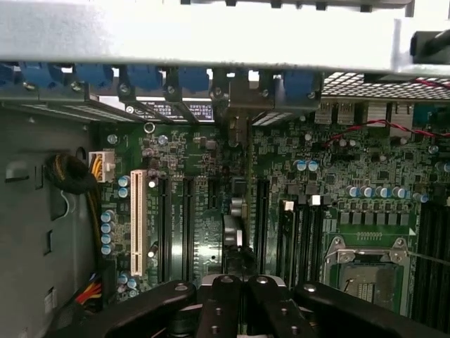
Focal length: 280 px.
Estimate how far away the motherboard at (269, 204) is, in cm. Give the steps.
True span: about 27.3 cm
Endpoints: (102, 196), (419, 212)
Span in the image = sqrt((419 - 102)^2 + (212 - 196)^2) = 317 px
Depth = focal length * true span / span in the image = 280 * 27.3 / 317 = 24.1 cm
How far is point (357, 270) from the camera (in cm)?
23.9
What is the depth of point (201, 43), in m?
0.078
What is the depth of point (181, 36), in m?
0.077
